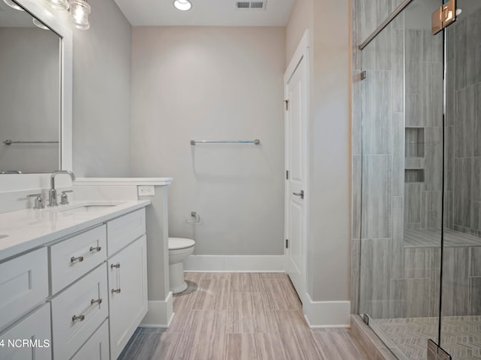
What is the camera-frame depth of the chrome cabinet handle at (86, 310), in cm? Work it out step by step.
Edges: (71, 320), (102, 299)
Real span across the line of sight ≈ 14.5 cm
Span in pixels = √((102 − 71)² + (320 − 299)²) = 37 px
Focal length ≈ 280 px
Distance = focal length × real span ÷ span in pixels = 280 × 14.5 ÷ 37 = 109.7 cm
